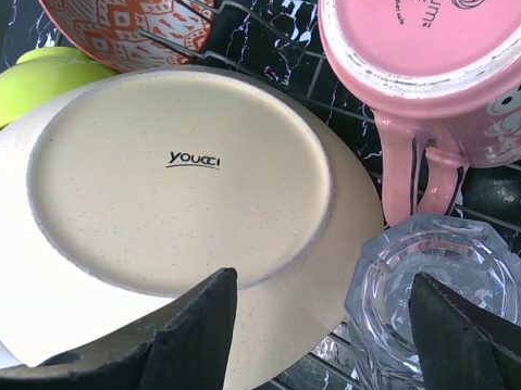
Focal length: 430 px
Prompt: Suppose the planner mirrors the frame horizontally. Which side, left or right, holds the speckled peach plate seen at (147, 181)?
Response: right

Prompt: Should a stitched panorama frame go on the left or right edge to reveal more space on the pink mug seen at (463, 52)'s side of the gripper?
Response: right

